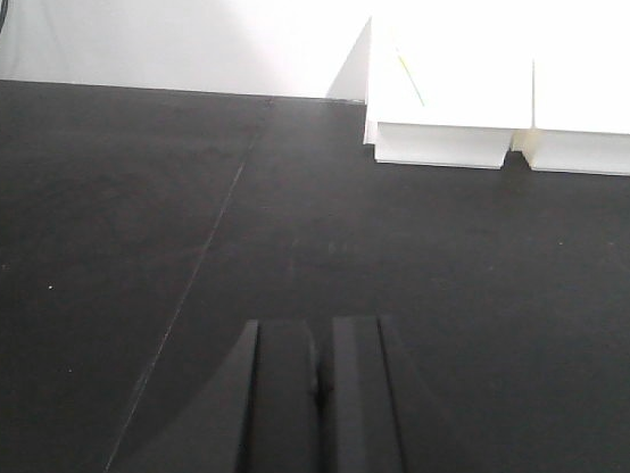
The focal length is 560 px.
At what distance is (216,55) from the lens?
751 mm

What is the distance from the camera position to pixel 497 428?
1.000 ft

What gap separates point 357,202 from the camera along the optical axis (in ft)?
1.674

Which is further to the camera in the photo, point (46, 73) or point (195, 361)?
point (46, 73)

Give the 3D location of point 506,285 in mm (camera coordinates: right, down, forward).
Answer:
(139, 36, 412)

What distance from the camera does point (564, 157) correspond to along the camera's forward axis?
22.13 inches

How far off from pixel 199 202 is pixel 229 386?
42.6 centimetres

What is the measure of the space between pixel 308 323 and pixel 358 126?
0.360 meters

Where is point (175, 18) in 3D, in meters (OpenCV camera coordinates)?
(-0.181, -0.284, 0.729)

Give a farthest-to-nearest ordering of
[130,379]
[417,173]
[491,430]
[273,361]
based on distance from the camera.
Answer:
[417,173] > [130,379] > [491,430] > [273,361]

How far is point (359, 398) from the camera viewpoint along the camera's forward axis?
0.088m

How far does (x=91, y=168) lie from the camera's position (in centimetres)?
55.6

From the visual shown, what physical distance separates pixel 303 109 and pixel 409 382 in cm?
65.5

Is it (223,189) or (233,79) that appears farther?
(233,79)

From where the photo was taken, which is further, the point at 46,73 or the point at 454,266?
the point at 46,73

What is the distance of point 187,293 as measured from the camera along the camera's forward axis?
0.394m

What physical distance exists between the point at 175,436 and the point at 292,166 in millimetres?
504

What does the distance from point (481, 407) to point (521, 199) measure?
26.4cm

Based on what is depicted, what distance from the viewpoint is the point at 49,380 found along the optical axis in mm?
324

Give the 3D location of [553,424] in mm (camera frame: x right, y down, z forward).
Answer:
(128, 101, 308)

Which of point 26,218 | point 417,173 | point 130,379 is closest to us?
point 130,379

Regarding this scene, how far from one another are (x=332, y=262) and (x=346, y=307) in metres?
0.054

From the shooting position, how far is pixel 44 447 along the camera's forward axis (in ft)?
0.939
